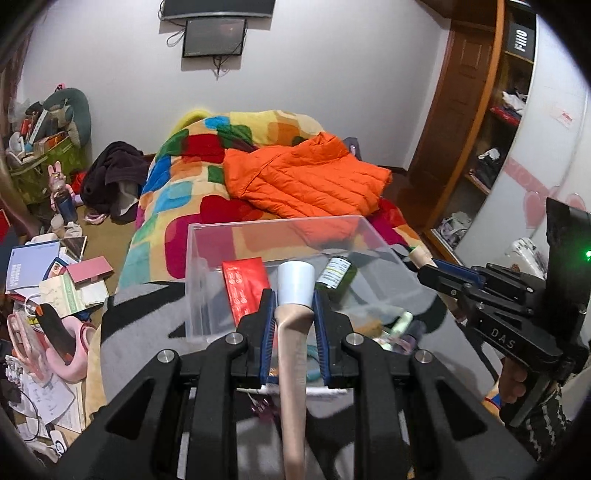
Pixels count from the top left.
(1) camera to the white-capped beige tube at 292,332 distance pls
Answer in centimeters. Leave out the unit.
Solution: 10.5
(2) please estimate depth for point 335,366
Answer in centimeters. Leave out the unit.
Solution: 6.7
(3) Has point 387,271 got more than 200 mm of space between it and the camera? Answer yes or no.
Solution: Yes
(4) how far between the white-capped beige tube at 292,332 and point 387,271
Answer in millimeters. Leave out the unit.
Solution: 233
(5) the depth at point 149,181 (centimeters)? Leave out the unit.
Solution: 64.5
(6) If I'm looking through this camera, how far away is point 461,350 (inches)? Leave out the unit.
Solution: 9.7
